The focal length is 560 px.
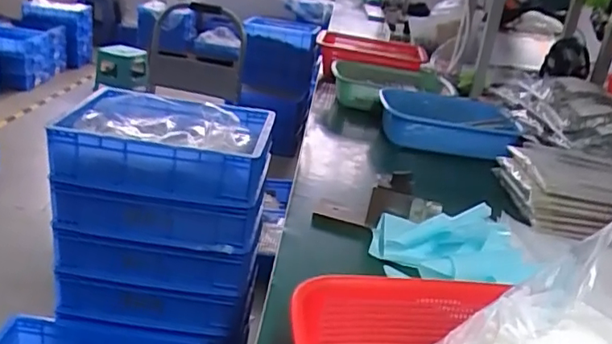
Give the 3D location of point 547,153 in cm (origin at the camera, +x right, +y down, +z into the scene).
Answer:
(41.5, -3.1, 96.5)

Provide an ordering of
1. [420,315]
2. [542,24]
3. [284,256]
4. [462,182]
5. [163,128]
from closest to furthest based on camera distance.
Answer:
[420,315] → [284,256] → [462,182] → [163,128] → [542,24]

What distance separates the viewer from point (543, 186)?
33.29 inches

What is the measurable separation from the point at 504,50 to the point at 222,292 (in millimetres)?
1115

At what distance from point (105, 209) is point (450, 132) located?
0.695 m

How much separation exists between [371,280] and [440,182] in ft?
1.944

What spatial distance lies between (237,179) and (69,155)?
12.71 inches

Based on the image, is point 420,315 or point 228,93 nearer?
point 420,315

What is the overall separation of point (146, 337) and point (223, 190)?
0.376m

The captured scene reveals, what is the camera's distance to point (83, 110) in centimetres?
116.9

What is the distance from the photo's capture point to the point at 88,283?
3.838 feet

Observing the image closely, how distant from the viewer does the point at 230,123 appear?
47.68 inches

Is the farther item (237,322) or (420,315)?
(237,322)

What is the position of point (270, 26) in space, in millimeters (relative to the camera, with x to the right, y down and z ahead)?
(-173, -719, 2783)

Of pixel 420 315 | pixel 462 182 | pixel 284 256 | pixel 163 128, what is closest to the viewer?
pixel 420 315

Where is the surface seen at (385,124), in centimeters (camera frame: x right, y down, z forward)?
(16.7, -10.1, 118.7)

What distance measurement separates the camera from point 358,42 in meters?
1.526

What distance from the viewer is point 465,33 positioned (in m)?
1.537

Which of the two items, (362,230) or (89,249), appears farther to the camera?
(89,249)

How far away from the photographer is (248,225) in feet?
3.582

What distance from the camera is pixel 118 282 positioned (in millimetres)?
1163

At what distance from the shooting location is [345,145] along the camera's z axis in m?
1.102

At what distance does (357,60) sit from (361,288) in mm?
988
